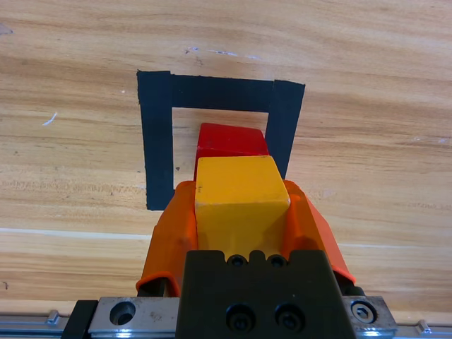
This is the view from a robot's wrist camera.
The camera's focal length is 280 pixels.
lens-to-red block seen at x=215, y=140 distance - 157mm
